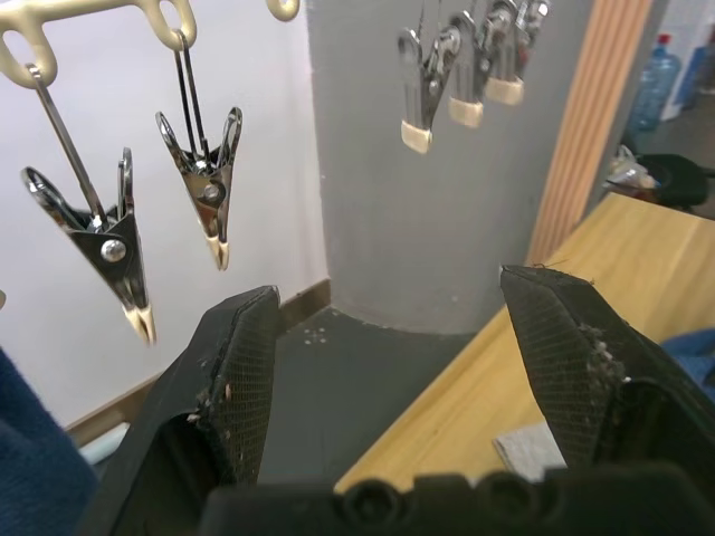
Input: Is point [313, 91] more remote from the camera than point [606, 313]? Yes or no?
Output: yes
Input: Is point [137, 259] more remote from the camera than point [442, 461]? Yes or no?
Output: no
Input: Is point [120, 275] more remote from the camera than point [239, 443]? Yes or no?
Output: yes
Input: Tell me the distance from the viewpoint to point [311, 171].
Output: ~112.5 centimeters
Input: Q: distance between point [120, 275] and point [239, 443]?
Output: ~16.8 centimeters
